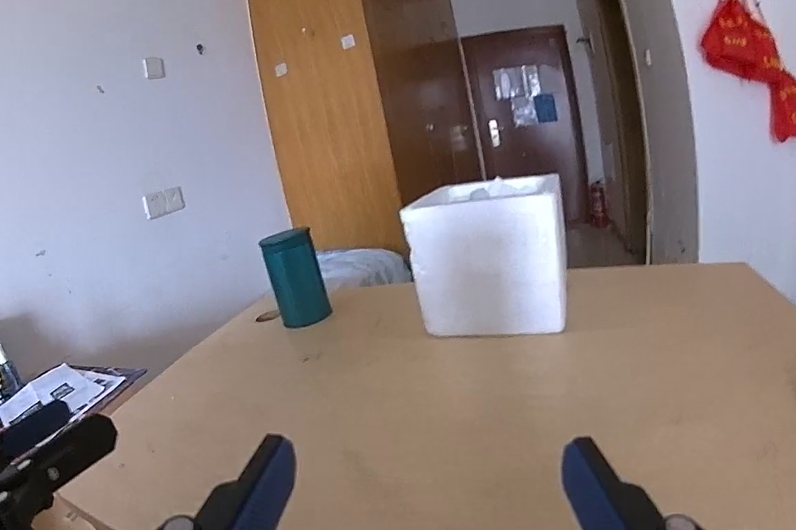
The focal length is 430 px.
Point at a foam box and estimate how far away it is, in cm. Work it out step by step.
Location: (486, 243)
Edges: (411, 263), (565, 253)
Apparent size = √((565 − 411)² + (263 − 253)²) = 154 px
True size ≈ 17.4 cm
Depth = focal length × true size / apparent size = 430 × 17.4 / 154 = 48.6 cm
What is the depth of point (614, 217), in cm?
342.9
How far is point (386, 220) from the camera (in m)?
1.886
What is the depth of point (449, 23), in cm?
309.7
